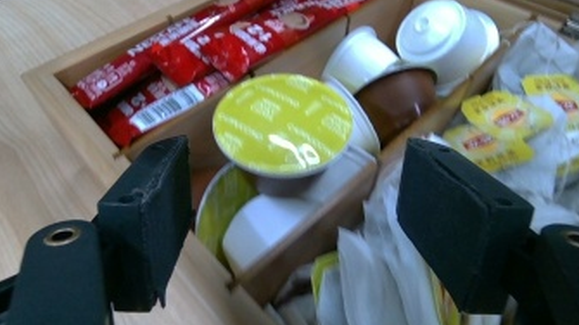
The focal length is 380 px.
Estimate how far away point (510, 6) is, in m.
0.204
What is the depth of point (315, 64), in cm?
20.5
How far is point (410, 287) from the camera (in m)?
0.106
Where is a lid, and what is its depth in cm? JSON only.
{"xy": [282, 118], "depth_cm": 14.3}
